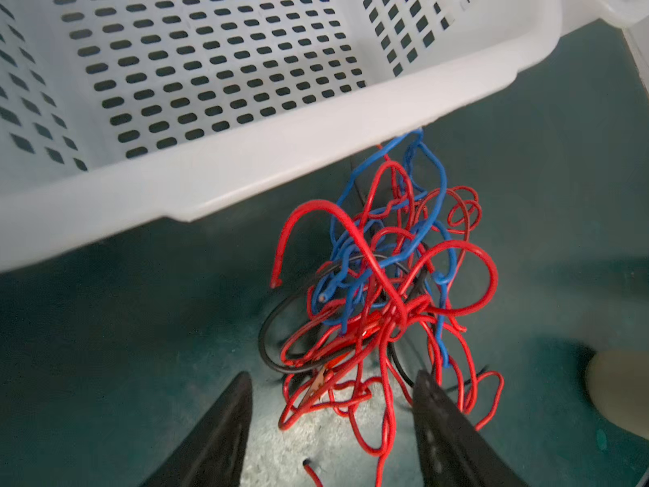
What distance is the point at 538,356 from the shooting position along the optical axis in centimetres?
23.8

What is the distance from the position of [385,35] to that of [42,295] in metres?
0.26

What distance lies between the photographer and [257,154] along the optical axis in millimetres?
73

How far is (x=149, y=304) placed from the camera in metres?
0.15

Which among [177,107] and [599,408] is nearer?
[177,107]

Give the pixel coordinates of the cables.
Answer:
(381, 295)

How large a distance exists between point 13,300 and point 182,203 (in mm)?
139

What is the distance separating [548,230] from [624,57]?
29.3 cm

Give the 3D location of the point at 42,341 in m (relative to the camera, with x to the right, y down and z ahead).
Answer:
(-0.138, 0.045, 0.138)

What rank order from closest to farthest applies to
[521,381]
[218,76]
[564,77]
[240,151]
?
[240,151] → [218,76] → [521,381] → [564,77]

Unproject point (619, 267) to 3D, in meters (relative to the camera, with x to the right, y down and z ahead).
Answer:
(0.320, 0.024, 0.288)

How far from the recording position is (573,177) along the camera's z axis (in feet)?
0.92

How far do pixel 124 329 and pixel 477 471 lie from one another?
16.5cm

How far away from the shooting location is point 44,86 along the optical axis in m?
0.13

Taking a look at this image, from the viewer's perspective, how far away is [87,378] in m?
0.14

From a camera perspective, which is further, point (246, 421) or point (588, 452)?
point (588, 452)

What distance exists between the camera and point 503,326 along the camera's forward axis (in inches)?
9.04

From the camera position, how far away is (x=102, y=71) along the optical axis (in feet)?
0.50
